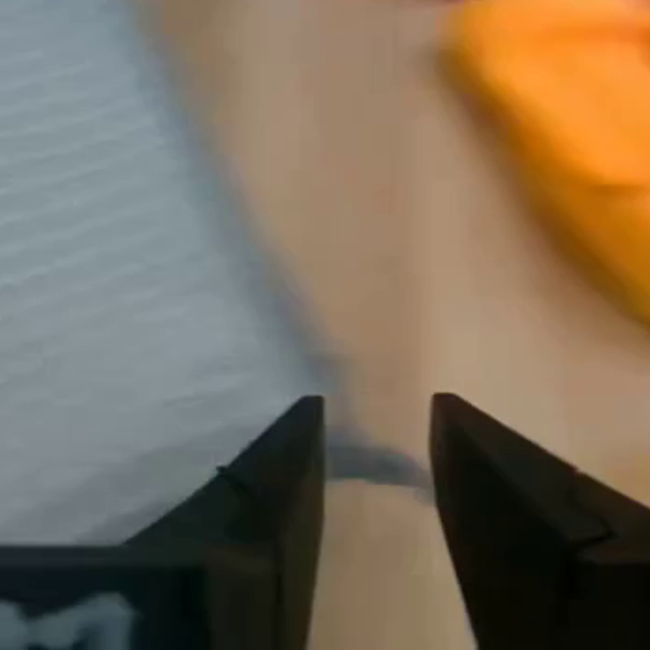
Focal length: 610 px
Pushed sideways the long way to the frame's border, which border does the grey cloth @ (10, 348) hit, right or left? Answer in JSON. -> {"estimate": "right"}
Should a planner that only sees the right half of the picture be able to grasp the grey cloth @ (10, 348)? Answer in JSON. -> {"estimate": "no"}
